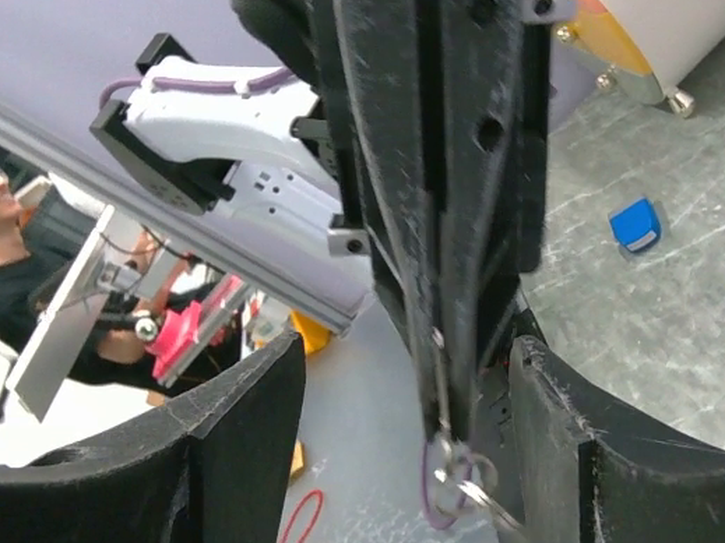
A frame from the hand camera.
Subtracting the depth of the spot at (203, 525) from that of the spot at (76, 62) gives 66.6 cm.
